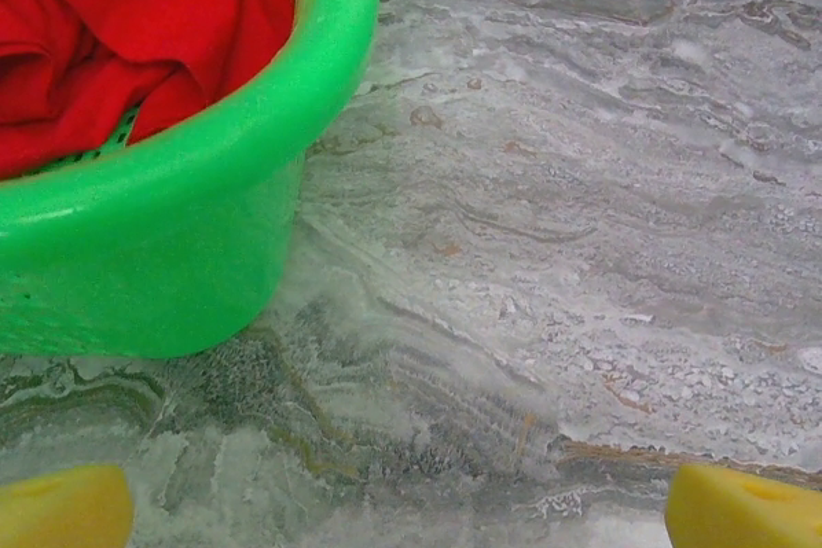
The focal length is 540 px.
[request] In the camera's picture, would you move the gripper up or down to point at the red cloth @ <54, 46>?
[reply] Up.
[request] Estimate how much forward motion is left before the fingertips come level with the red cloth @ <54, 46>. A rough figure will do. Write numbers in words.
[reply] Seventeen centimetres.
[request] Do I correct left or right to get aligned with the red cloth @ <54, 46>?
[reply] Left.
